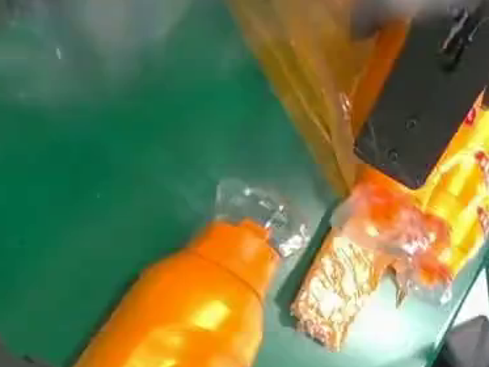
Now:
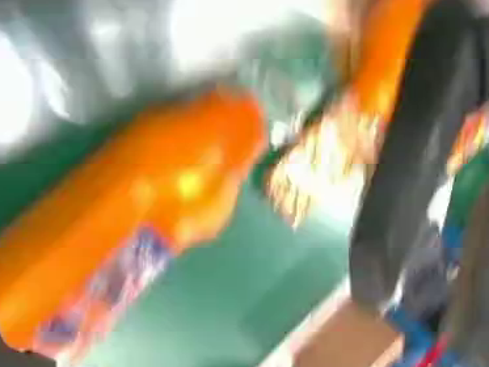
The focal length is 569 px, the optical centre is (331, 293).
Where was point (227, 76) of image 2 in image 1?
[227, 213]
